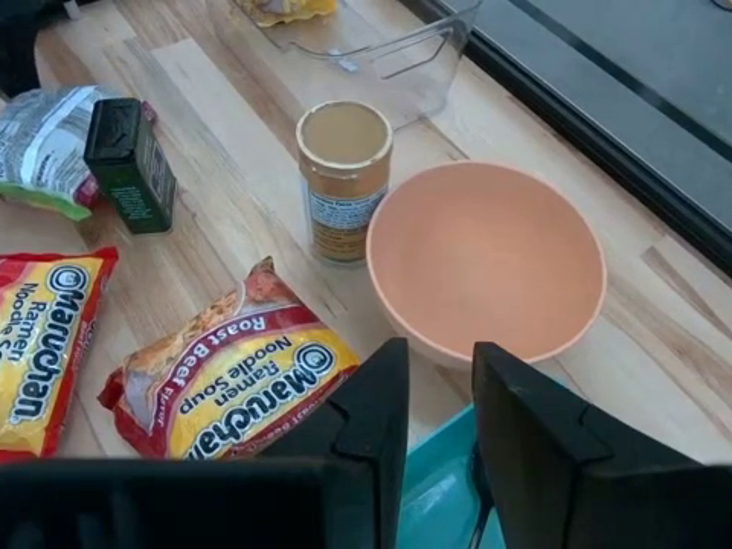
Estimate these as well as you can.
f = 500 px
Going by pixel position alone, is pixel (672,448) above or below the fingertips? Pixel (672,448) appears below the fingertips in the frame.
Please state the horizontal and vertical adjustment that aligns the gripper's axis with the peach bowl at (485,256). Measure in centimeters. Move 5.5 centimeters right and 6.1 centimeters down.
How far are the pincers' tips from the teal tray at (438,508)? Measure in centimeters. 21.6 centimeters from the fingertips.
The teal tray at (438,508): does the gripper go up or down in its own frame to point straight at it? The gripper should go down.
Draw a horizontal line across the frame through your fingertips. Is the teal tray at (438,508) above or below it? The teal tray at (438,508) appears below the fingertips in the frame.
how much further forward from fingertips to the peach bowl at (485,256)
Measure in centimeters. The peach bowl at (485,256) is 25.6 centimeters ahead.
